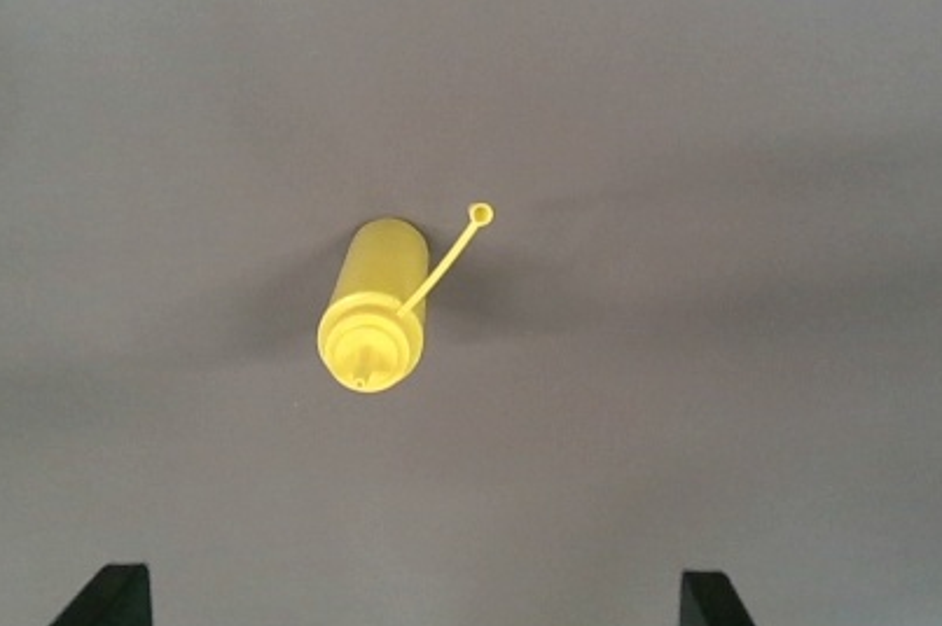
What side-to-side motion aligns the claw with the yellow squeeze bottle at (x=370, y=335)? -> 36 mm to the left
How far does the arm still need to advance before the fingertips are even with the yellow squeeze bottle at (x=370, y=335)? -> 232 mm
